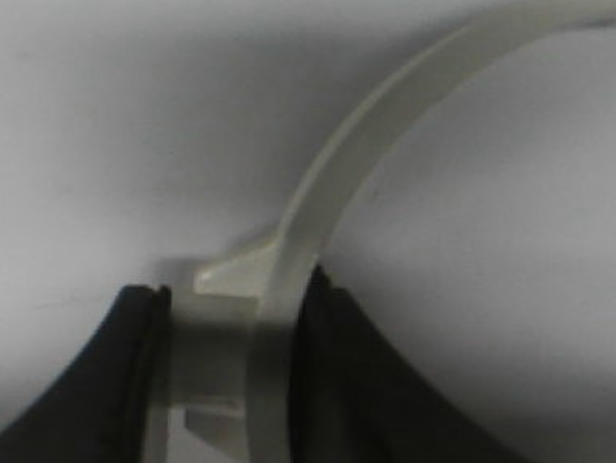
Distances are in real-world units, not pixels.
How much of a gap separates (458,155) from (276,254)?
0.144 ft

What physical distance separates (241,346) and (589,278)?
6.7cm

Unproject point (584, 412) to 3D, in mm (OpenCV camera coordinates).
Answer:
(49, 32, 153)

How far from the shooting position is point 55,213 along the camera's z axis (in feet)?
0.45

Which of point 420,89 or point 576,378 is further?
point 576,378

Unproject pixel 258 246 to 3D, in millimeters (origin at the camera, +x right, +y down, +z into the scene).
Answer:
(-8, 2, 130)

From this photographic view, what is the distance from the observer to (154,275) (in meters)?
0.14

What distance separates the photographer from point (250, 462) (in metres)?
0.12

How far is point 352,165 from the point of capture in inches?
4.59

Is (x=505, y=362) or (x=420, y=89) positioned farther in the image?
(x=505, y=362)

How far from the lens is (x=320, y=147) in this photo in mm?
140

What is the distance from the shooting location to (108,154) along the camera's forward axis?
13.6cm

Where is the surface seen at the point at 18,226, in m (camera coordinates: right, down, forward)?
(-0.051, -0.001, 0.135)

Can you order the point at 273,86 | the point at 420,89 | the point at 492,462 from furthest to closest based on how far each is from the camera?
the point at 273,86 → the point at 420,89 → the point at 492,462

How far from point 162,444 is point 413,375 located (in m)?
0.04

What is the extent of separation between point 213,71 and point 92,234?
36 millimetres

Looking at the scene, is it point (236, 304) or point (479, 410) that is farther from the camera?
point (479, 410)

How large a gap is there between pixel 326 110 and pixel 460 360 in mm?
51

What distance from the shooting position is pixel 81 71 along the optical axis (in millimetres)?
133

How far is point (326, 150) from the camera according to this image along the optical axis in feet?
0.40

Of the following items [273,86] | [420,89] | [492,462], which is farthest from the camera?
[273,86]

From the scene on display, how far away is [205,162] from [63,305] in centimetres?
3.6

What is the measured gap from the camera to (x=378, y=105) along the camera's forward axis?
0.12m
